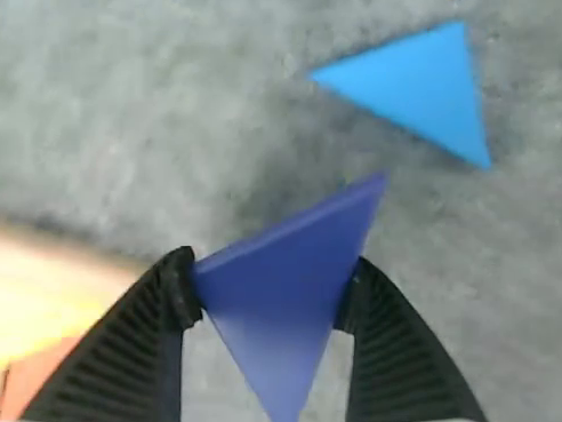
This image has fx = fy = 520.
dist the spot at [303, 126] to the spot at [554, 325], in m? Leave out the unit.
0.093
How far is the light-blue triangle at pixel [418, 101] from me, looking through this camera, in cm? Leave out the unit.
12.1
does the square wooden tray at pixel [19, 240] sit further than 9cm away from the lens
Yep
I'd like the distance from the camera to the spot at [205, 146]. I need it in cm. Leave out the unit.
12.9
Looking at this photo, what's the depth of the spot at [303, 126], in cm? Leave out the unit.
12.7
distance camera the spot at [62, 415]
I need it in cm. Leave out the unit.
8.0
